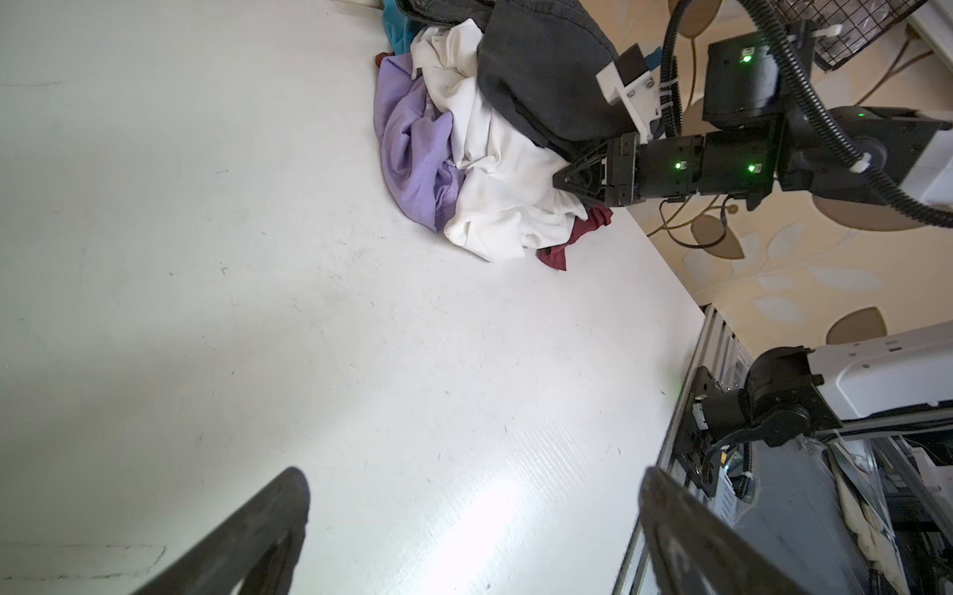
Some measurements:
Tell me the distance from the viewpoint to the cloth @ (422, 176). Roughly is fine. 35 centimeters from the camera.
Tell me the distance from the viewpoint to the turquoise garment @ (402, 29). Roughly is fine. 46 centimeters from the camera.
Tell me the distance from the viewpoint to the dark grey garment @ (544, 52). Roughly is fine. 40 centimeters from the camera.
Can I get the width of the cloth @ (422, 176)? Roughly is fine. I'd put it at 8 centimeters.
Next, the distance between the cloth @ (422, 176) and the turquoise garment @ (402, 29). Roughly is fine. Around 26 centimeters, point to point.
